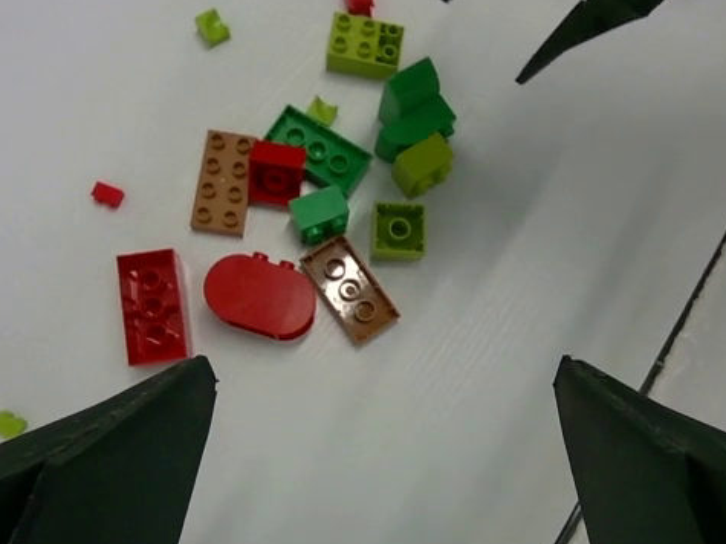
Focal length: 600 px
Which appears later when sweeping across the photo from right to left, the green brick at pixel 320,213 or the red lego at pixel 153,304? the red lego
If a divider is placed between the green brick at pixel 320,213 and the red lego at pixel 153,304, on which side of it in the image does the red lego at pixel 153,304 end up, left or right? left
